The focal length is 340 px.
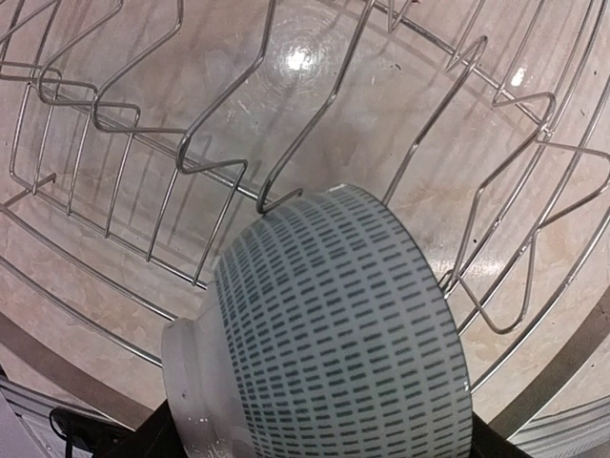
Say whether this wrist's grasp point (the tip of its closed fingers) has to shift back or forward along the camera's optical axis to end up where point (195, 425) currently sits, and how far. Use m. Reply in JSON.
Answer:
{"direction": "back", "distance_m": 0.026}

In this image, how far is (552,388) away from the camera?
0.10 meters

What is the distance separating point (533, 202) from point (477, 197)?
0.143 feet

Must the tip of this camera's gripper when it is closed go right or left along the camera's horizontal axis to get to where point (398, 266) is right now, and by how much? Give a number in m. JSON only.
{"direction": "right", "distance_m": 0.017}

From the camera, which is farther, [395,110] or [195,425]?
[395,110]

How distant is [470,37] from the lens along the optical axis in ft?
0.50

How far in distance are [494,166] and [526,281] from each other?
3.61 inches

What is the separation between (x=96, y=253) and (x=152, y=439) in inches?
7.32

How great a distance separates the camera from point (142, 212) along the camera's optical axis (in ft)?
0.64

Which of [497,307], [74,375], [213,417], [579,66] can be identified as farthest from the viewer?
[497,307]

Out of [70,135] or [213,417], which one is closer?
[213,417]

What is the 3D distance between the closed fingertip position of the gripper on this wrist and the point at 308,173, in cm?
12.1

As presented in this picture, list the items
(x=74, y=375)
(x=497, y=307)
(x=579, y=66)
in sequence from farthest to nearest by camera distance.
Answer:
(x=497, y=307)
(x=579, y=66)
(x=74, y=375)

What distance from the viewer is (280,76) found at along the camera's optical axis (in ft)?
0.54

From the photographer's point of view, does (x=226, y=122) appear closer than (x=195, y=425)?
No

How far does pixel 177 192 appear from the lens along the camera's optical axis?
0.622ft

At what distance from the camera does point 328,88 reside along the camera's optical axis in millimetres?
167

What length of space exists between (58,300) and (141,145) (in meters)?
0.16

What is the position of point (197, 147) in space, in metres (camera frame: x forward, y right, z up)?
(0.180, -0.061, 0.046)

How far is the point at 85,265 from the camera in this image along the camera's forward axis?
0.21 metres

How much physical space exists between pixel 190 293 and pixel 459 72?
0.706 ft

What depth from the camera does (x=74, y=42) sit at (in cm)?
15.6

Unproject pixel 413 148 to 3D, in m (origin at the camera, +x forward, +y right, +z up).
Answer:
(0.176, 0.059, 0.045)

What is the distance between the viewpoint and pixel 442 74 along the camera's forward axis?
0.528 feet

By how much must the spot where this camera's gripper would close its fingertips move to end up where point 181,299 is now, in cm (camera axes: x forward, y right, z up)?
(12.1, -8.6, 0.4)

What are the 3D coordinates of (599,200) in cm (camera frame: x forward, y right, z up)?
(18.0, 21.4, 2.1)
